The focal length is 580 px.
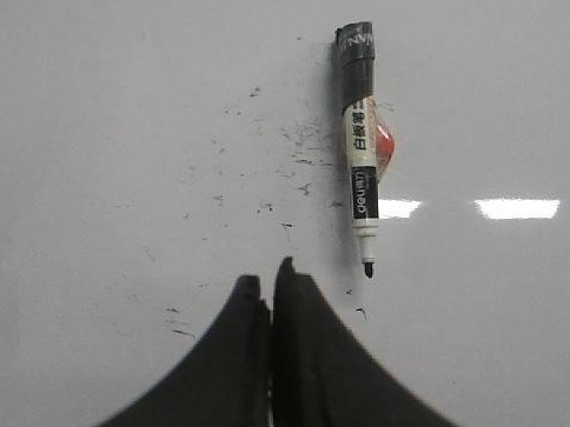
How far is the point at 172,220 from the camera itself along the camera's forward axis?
33.2 centimetres

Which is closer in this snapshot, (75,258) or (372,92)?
(372,92)

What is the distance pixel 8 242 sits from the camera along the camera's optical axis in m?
0.34

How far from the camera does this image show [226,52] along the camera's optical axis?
1.102ft

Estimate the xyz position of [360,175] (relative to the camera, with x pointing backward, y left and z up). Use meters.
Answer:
(-0.300, -0.040, 0.020)

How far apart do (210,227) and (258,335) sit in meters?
0.23

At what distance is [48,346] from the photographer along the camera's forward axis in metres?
0.33

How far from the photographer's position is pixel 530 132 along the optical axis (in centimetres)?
32.3

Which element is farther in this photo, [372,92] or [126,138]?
[126,138]

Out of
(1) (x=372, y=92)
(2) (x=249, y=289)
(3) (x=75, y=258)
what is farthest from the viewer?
(3) (x=75, y=258)

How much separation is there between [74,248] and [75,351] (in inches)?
2.25

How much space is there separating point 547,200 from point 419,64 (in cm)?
10.3

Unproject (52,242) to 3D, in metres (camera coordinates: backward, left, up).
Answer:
(-0.335, 0.134, -0.017)

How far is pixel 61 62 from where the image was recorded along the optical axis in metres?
0.34

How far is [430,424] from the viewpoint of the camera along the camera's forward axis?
71 millimetres

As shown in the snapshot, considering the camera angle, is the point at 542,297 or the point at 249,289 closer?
the point at 249,289

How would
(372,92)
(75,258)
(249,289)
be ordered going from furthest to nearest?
(75,258), (372,92), (249,289)

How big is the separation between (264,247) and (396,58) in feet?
0.44

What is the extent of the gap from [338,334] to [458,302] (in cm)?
24.2

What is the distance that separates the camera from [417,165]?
1.071 ft

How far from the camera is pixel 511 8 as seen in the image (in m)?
0.33

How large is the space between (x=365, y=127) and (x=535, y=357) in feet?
0.50

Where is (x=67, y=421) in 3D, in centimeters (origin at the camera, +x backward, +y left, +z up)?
(-32.7, 12.0, -11.5)
